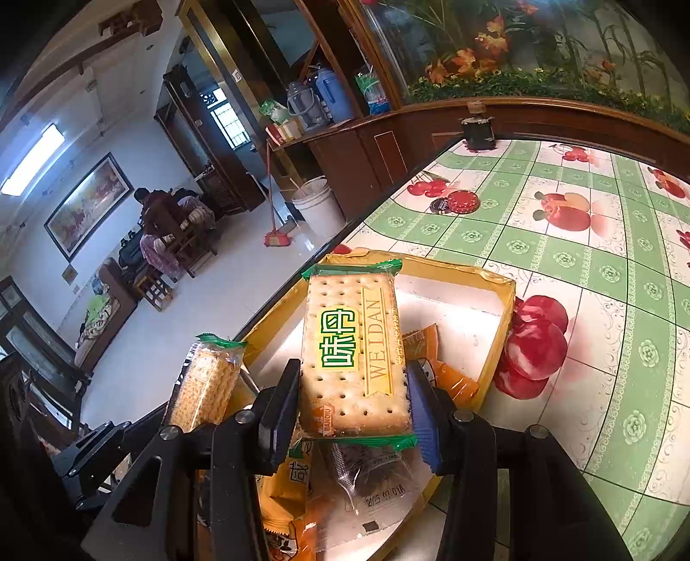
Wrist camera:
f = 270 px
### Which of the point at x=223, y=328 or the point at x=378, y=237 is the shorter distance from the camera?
point at x=378, y=237

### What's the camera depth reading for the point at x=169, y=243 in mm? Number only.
2401

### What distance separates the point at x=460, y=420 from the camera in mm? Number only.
73

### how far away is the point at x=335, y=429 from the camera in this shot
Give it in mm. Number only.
97

